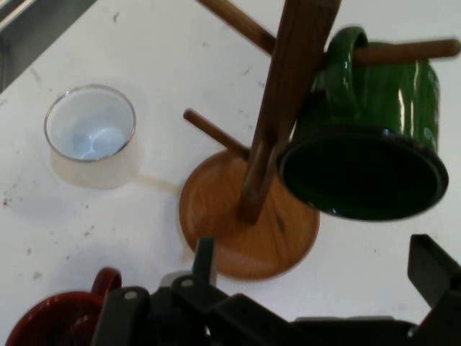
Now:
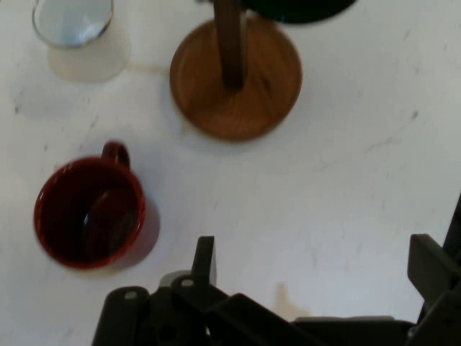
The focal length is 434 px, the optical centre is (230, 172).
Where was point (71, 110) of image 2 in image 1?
[66, 214]
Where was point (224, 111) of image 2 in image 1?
[232, 246]
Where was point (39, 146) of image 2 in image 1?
[21, 250]
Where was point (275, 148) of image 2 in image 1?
[281, 296]
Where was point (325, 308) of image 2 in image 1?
out of view
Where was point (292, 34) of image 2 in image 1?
hidden
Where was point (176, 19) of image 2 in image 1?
[195, 136]
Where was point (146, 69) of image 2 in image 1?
[155, 182]
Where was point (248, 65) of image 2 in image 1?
[263, 200]
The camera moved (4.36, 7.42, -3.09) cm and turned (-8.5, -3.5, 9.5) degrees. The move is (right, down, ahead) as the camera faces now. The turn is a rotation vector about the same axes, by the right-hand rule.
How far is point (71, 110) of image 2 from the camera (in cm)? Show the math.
Match in image 1: (66, 214)
Lens distortion: small
With the camera's turn undone = (66, 214) rotated by (8.5, 3.5, -9.5) degrees = (100, 173)
Shift in y = 173 - 110 = 63 px
Pixels from centre = 173 - 172 = 1 px
Depth = (focal length * move down - pixels from centre * move ahead) / shift = (434 * 7.42 - 1 * (-3.09)) / 63 = (3220.28 - (-3.09)) / 63 = 3223.37 / 63 = 51.2 cm
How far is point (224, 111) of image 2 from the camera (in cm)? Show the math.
Match in image 1: (232, 246)
Lens distortion: small
With the camera's turn undone = (232, 246) rotated by (8.5, 3.5, -9.5) degrees = (265, 178)
Shift in y = 178 - 111 = 67 px
Pixels from centre = 178 - 172 = 6 px
Depth = (focal length * move down - pixels from centre * move ahead) / shift = (434 * 7.42 - 6 * (-3.09)) / 67 = (3220.28 - (-18.54)) / 67 = 3238.82 / 67 = 48.3 cm
